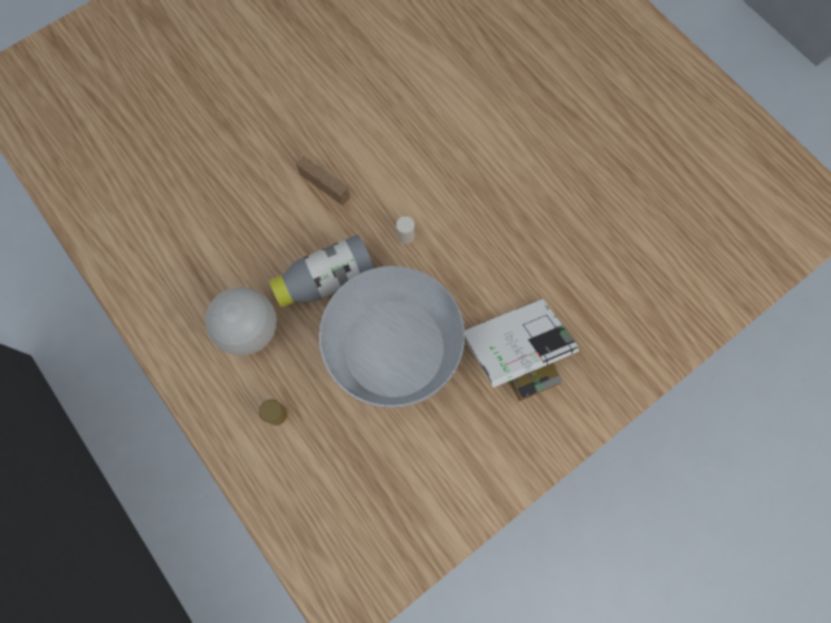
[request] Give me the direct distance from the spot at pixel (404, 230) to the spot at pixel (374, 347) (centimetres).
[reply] 12.3
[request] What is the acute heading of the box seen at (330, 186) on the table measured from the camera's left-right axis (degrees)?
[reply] 38
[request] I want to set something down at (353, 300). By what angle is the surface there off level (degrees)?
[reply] 68
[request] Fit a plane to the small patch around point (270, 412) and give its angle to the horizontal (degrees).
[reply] 1
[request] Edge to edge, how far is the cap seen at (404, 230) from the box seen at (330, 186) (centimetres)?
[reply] 6.6
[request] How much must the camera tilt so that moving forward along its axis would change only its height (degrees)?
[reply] 17
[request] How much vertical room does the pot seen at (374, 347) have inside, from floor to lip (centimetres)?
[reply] 5.4
